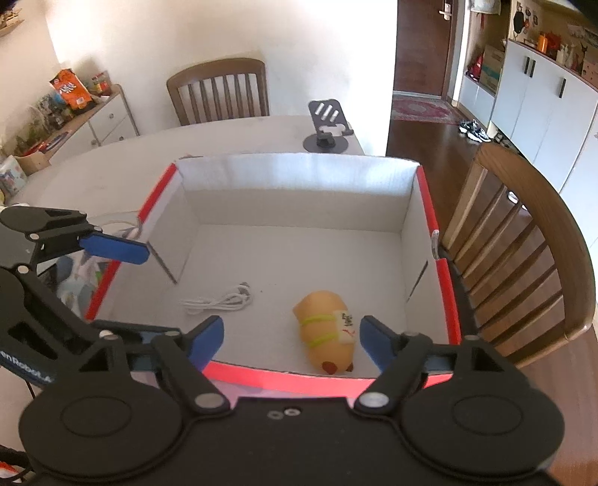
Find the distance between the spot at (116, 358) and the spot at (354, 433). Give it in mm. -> 71 mm
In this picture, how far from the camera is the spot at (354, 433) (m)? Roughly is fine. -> 0.05 m
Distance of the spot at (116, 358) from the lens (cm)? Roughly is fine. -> 7 cm
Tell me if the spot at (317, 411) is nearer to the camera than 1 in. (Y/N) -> N
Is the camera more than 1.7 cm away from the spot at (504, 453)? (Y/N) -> Y
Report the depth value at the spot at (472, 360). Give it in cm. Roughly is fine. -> 7 cm
